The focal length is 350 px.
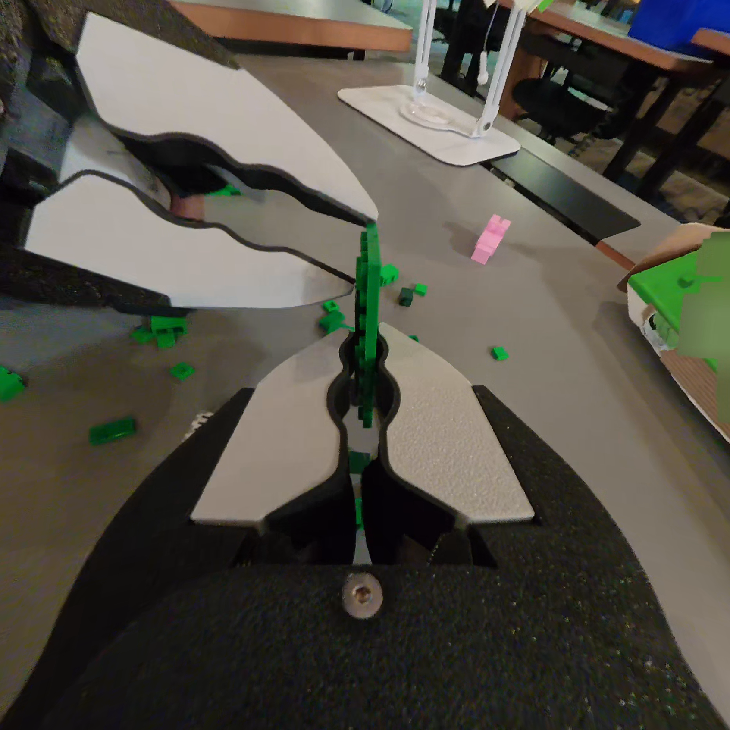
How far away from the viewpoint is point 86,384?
0.169 m

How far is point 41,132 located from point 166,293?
0.058m

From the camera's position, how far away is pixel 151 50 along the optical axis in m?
0.093

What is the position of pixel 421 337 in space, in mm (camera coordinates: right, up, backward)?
(37, 18, -227)

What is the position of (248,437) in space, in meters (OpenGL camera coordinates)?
(-0.027, -0.017, -0.081)

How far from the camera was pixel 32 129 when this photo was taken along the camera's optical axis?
0.097 meters

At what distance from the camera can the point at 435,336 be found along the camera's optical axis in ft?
0.750

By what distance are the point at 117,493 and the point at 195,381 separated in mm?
58

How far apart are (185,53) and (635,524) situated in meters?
0.262

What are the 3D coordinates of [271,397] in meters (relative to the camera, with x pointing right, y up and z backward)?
(-0.025, -0.008, -0.092)

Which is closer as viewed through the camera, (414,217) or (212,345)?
(212,345)

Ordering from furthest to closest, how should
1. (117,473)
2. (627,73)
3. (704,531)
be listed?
(627,73)
(704,531)
(117,473)

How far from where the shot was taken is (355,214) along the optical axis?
0.109m

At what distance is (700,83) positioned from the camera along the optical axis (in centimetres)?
121.9

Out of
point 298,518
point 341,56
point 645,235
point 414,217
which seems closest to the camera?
point 298,518

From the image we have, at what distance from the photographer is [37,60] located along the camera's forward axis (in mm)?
92

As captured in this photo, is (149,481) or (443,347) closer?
(149,481)

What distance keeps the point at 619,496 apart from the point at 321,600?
19.6 centimetres

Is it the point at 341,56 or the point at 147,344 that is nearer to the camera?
the point at 147,344

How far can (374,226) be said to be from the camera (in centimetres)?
10.9

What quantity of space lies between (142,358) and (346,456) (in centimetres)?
15.5

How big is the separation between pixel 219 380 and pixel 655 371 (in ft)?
0.951

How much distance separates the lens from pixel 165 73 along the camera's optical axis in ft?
0.310
